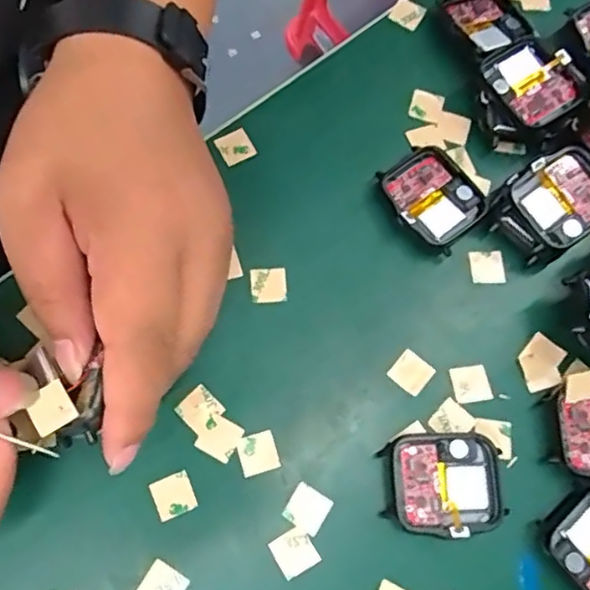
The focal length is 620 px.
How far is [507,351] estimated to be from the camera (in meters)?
0.276

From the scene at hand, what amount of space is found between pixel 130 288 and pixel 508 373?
0.549 feet

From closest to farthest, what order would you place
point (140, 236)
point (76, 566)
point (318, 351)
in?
1. point (140, 236)
2. point (76, 566)
3. point (318, 351)

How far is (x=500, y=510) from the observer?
0.247m

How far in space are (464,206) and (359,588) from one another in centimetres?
16.7

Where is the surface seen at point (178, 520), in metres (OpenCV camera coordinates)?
(-0.046, 0.088, 0.242)

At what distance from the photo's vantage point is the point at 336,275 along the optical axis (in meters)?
0.280

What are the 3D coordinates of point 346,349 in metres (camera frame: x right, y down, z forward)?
(0.022, 0.023, 0.269)

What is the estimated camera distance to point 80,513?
23.8cm

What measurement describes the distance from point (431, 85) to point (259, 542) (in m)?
0.226

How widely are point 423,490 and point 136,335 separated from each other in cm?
12.9

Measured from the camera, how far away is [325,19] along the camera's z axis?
3.310 ft

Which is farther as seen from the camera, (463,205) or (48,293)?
(463,205)

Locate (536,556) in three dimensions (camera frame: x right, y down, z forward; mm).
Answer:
(93, 102, 247)

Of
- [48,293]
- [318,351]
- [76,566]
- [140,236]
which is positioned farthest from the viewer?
[318,351]

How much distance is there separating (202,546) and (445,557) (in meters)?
0.094

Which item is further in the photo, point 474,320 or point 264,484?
point 474,320

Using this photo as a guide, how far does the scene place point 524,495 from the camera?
0.253m

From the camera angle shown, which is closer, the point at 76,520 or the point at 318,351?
the point at 76,520

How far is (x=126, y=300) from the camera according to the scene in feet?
0.627

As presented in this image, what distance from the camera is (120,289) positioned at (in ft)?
0.627

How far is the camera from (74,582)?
0.231 meters

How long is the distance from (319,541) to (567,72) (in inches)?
9.30
